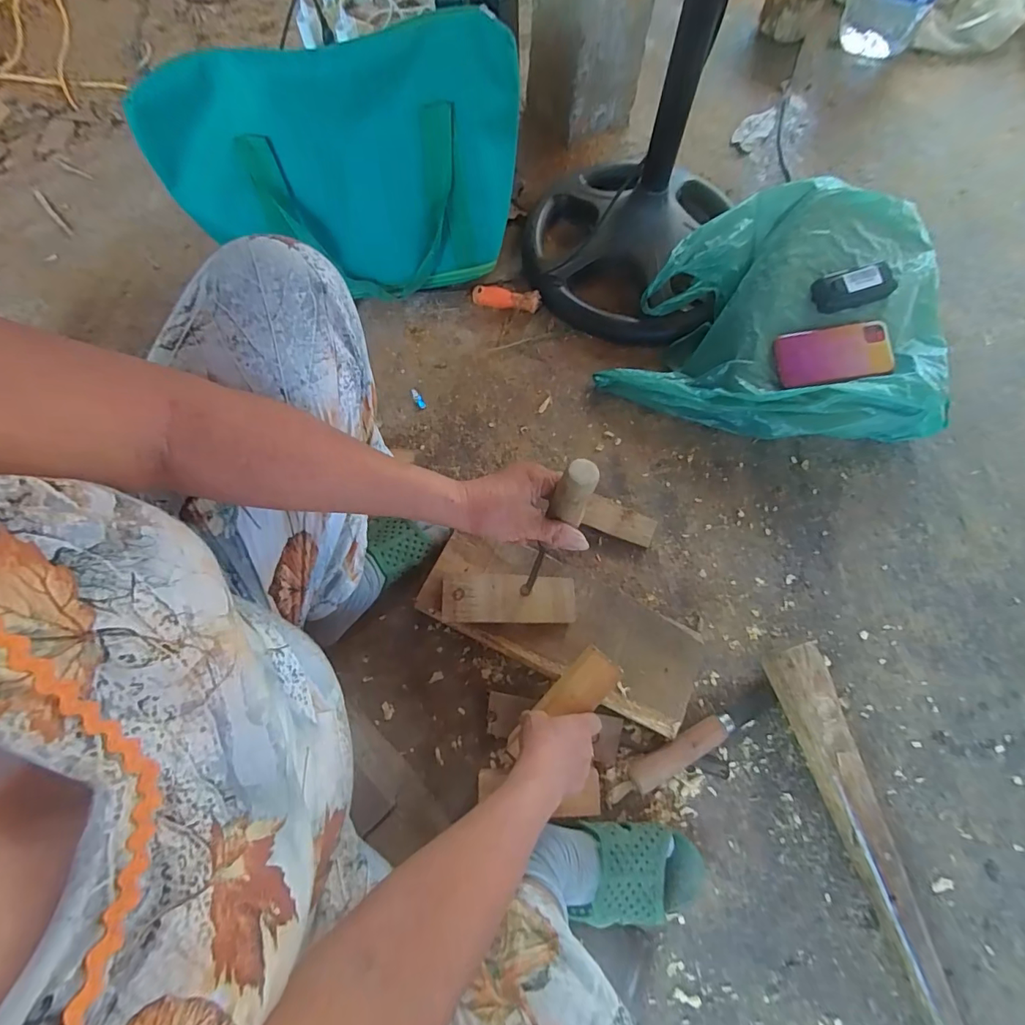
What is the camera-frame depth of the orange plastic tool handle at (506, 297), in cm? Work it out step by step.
Edge pixels: (471, 294), (540, 304)
Real span across the line of sight ≈ 11.4 cm
Apparent span = sqrt((540 - 471)^2 + (304 - 294)^2) = 70 px
Focal length ≈ 480 px
Distance = focal length * real span / apparent span = 480 * 11.4 / 70 = 78.2 cm
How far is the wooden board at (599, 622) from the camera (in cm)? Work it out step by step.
Edge pixels: (436, 559), (693, 690)
Real span across the line of sight ≈ 34.9 cm
Apparent span = sqrt((693 - 436)^2 + (690 - 559)^2) = 288 px
Distance = focal length * real span / apparent span = 480 * 34.9 / 288 = 58.2 cm
